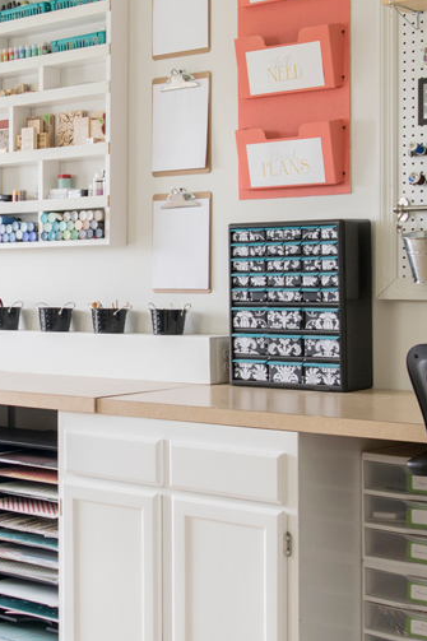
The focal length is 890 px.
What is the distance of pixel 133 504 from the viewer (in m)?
2.45

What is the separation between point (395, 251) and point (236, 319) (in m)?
0.54

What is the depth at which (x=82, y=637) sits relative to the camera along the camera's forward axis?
257 centimetres

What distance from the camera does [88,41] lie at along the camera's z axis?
333 centimetres

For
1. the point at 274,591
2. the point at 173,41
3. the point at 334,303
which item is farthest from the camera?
the point at 173,41

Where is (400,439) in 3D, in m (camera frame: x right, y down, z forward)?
(0.42, 0.27, 2.00)

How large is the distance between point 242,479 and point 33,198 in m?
1.79

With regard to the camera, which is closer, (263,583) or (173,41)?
(263,583)

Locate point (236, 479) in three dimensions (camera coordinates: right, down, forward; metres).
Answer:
(0.06, 0.40, 2.25)

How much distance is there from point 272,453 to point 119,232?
1.37 m

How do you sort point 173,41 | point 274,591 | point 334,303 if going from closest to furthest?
point 274,591
point 334,303
point 173,41

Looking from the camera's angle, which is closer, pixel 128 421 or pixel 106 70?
pixel 128 421

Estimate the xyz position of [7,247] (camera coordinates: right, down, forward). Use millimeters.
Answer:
(-816, -288, 3532)

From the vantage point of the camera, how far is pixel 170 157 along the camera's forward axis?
3211mm

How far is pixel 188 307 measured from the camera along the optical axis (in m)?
3.15

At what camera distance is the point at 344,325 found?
261cm

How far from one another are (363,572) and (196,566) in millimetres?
466

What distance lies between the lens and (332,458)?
2312 millimetres

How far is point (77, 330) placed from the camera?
11.4ft

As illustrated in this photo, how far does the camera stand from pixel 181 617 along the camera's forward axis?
2358 mm

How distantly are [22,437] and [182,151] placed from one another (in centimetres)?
114

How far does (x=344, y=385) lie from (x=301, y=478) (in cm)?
50

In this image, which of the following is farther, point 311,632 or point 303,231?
point 303,231
